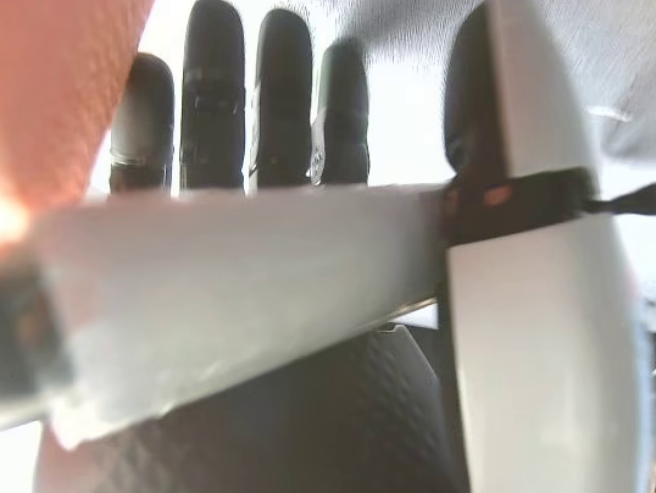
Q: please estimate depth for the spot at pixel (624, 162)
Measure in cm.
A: 16.3 cm
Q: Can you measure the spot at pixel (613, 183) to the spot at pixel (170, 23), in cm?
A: 20.5 cm
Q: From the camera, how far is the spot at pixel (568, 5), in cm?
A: 10.9 cm
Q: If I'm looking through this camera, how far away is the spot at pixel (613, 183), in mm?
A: 179 mm
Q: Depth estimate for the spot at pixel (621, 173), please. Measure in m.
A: 0.171 m
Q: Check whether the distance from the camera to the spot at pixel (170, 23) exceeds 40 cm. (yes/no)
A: no
